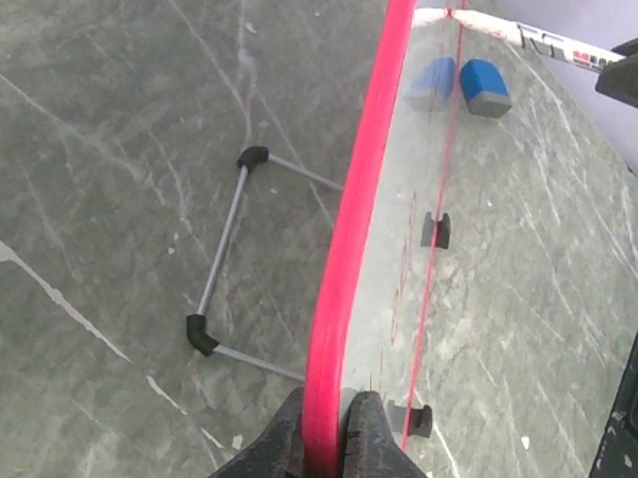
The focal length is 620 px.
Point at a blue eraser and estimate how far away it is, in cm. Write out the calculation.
Pixel: (487, 98)
Endpoints: (472, 59), (495, 116)
Size in pixels = √((495 - 472)² + (116 - 59)²) = 61 px
Physical size ≈ 5.7 cm
Depth = focal length · physical size / size in pixels = 620 · 5.7 / 61 = 57.9 cm
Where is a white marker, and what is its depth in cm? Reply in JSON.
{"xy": [522, 36], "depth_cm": 29.4}
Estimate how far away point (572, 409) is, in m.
0.536
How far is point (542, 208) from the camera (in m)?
0.610
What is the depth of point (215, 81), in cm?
42.5
